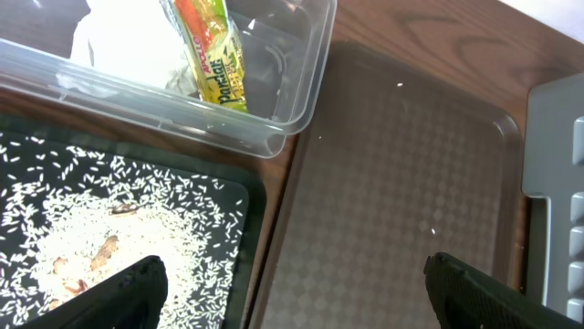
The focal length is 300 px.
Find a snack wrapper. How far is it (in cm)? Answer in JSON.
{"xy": [205, 26], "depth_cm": 26.1}
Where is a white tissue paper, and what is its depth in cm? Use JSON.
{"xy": [129, 44], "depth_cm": 26.7}
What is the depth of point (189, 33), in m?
0.260
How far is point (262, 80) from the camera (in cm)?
31.4
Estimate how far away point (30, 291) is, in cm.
23.7
